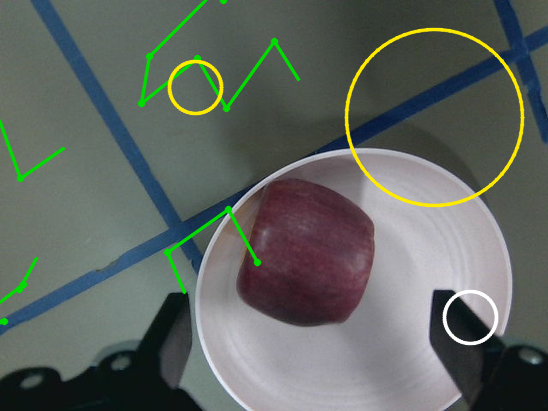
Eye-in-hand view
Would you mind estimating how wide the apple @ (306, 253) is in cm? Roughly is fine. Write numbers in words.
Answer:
six centimetres
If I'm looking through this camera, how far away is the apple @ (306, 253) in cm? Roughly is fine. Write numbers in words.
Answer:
nineteen centimetres
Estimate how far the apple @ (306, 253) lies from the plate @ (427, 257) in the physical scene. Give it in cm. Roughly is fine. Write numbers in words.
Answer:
twelve centimetres
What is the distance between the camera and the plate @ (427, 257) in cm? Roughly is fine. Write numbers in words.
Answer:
twenty-six centimetres
